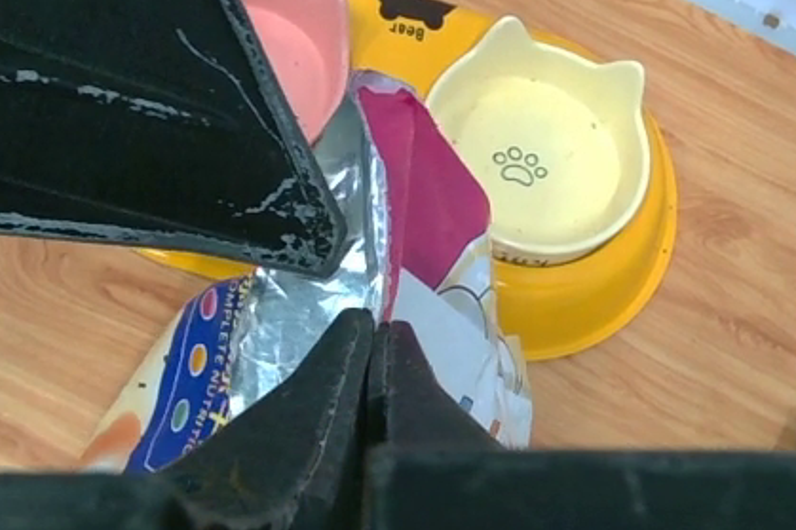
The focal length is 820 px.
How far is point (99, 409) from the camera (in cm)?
42.1
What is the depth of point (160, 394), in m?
0.30
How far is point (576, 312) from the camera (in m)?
0.45
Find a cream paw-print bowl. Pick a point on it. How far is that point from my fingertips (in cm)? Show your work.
Where the fingertips would meet: pixel (373, 332), depth: about 14.9 cm
Cream paw-print bowl: pixel (534, 109), depth: about 47.5 cm
Forward = object depth - fingertip depth = 47.5 - 14.9 = 32.6 cm
Right of the fingertips: about 8.1 cm
Down from the fingertips: about -9.0 cm
Total distance = sqrt(forward^2 + right^2 + down^2) = sqrt(32.6^2 + 8.1^2 + (-9.0)^2) = 34.8 cm
